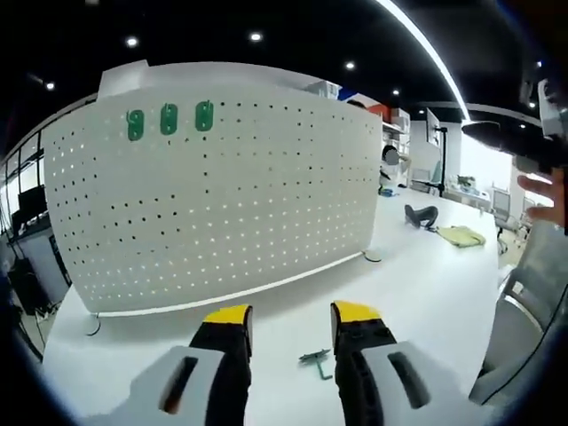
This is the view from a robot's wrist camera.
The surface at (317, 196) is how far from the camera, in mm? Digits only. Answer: 353
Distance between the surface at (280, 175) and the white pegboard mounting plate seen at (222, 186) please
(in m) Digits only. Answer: 0.095
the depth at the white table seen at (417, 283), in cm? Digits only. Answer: 33.9
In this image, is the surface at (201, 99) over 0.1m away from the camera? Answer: Yes
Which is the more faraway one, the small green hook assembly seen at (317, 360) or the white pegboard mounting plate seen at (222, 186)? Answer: white pegboard mounting plate
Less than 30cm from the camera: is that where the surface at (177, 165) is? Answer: Yes
